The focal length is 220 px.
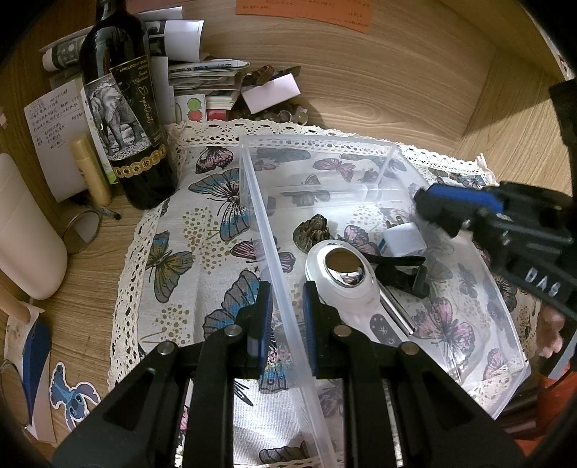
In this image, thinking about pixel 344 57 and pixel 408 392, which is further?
pixel 344 57

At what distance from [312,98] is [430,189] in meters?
0.28

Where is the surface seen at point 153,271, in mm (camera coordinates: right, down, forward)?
(-115, 34, 162)

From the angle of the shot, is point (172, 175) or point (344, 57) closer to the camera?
point (172, 175)

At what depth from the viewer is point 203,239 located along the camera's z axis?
7.50 inches

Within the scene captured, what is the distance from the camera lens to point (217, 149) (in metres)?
0.25

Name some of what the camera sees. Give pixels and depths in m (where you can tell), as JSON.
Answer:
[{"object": "clear plastic bin", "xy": [317, 141]}, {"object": "dark wine bottle", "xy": [126, 119], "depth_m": 0.135}, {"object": "gold tube", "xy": [90, 169]}, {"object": "pine cone", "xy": [315, 230], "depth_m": 0.185}, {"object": "white cylinder", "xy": [25, 234]}, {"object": "small white box", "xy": [404, 240], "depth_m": 0.174}]

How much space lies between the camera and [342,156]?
19.7 cm

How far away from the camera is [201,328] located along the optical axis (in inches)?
5.54

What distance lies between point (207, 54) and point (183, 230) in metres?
0.25

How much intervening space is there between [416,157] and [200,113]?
1.158ft

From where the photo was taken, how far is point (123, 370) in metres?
0.11

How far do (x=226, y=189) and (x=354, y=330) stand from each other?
200 mm

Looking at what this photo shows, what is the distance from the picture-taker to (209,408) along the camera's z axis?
41mm

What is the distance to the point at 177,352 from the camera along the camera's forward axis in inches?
2.43

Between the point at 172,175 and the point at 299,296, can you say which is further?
the point at 172,175

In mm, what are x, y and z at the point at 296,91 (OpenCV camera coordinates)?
(10, -186, 249)

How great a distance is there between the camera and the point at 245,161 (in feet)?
0.49
